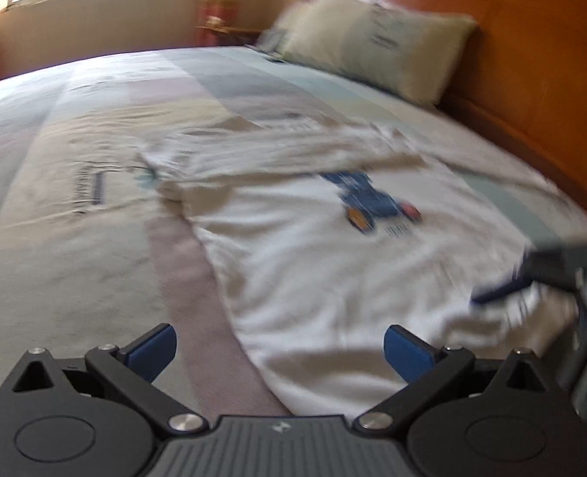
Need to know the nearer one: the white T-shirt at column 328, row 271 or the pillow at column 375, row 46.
white T-shirt
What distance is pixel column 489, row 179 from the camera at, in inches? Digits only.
20.9
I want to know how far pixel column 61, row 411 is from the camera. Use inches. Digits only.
2.0
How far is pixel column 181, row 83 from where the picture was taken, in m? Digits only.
0.676
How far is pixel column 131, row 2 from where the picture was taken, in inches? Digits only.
64.5
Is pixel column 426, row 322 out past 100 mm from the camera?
Yes
